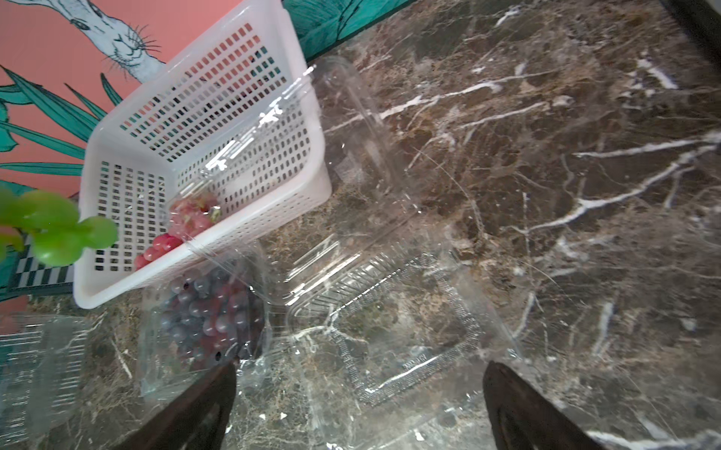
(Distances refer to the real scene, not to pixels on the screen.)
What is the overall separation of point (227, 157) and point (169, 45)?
0.17 meters

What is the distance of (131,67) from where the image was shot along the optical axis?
396mm

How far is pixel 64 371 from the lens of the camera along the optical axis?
42.2 centimetres

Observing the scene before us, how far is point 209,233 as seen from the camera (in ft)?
0.79

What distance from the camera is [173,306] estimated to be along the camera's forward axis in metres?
0.28

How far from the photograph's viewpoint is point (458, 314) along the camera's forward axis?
243 millimetres

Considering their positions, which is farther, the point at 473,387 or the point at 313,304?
the point at 313,304

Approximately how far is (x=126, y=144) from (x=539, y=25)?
0.58 meters

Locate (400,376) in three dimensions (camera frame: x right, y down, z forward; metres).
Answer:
(0.043, 0.133, 0.249)

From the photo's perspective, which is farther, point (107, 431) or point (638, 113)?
point (107, 431)

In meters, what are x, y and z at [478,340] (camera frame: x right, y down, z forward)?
(0.112, 0.094, 0.232)

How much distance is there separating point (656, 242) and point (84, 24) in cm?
68.0

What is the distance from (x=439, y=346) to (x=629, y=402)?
137mm

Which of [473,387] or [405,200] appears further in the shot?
[405,200]

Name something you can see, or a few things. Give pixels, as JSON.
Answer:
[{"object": "empty clear container", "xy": [390, 324]}]

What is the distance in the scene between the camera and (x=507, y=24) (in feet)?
0.96

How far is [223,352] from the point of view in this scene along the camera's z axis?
0.818ft

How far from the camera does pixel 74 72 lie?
386mm
